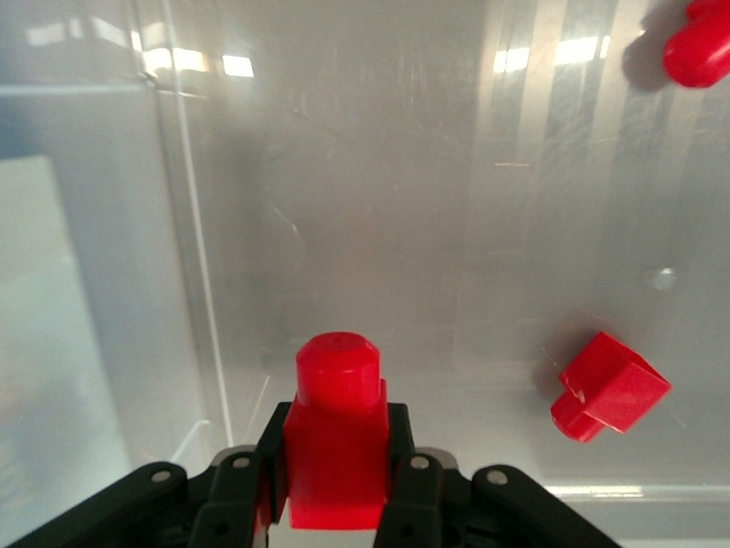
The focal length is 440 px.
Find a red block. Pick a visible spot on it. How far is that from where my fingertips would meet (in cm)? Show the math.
Where the fingertips would meet: at (340, 446), depth ~ 16.4 cm
Red block: at (337, 438), depth ~ 13.1 cm
Ahead = object depth - fingertip depth = 13.1 - 16.4 = -3.3 cm
Right of the fingertips ~ 0.1 cm
Down from the fingertips ~ -1.5 cm
Total distance = sqrt(ahead**2 + right**2 + down**2) = sqrt((-3.3)**2 + 0.1**2 + (-1.5)**2) = 3.6 cm
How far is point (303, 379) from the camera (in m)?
0.14
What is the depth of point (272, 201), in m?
0.22
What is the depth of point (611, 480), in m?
0.29
